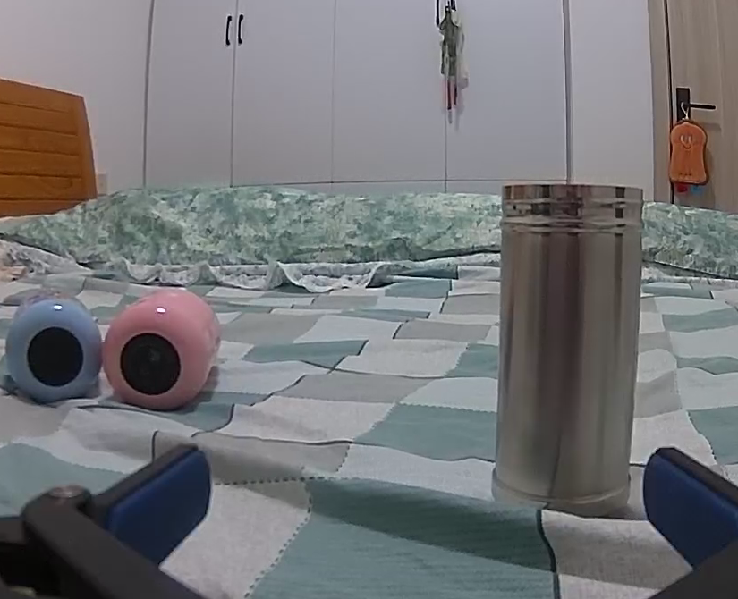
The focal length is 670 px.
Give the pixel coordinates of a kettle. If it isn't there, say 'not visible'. not visible
What distance separates the point at 243,112 from the camera? A rough figure will do. Reply in plain English. The camera's distance to the point at 243,112 comes out to 2.5 m.
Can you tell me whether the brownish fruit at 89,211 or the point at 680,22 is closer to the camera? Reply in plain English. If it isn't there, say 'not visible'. not visible
Is distance camera to the point at 360,313 smaller than 1 m? Answer yes or no. Yes
Is the distance from the camera to the point at 37,10 greater than the distance to the steel cup at 566,342? Answer yes or no. If it isn't there, say 'not visible'. Yes
